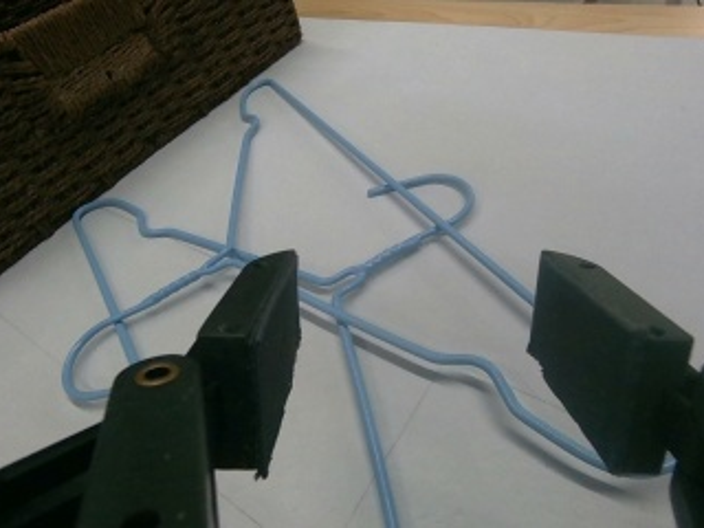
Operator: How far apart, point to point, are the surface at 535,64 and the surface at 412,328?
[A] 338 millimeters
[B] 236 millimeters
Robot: [B] 236 millimeters
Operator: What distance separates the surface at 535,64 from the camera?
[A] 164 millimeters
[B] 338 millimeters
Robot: [B] 338 millimeters
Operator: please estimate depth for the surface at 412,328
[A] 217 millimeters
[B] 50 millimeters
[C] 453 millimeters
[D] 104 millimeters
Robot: [A] 217 millimeters
